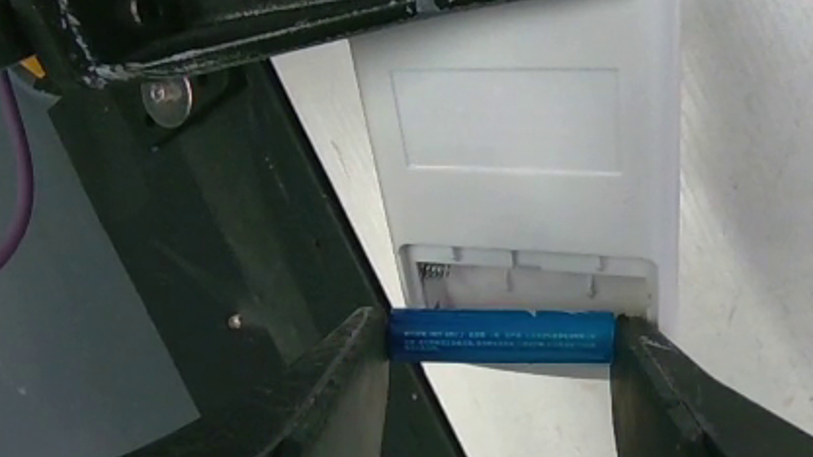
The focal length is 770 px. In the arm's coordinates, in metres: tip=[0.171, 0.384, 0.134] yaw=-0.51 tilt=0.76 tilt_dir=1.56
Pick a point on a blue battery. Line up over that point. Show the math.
Blue battery: at (471, 336)
Where the gripper would land: (498, 332)
Offset right in the picture ≈ -0.002 m
Offset up in the picture ≈ 0.001 m
Picture right, in the arm's axes = (cos(yaw), sin(yaw)) = (cos(-0.51), sin(-0.51)) = (0.873, -0.488)
Picture up, in the arm's axes = (-sin(yaw), cos(yaw)) = (0.488, 0.873)
Move = offset right * picture right + offset up * picture up = -0.002 * (0.873, -0.488) + 0.001 * (0.488, 0.873) = (-0.001, 0.002) m
New position = tip + move = (0.171, 0.384) + (-0.001, 0.002) = (0.170, 0.386) m
Distance to move = sqrt((-0.001)^2 + 0.002^2) = 0.002 m
Lined up before the move (within 0.02 m)? 0.002 < 0.02, so yes
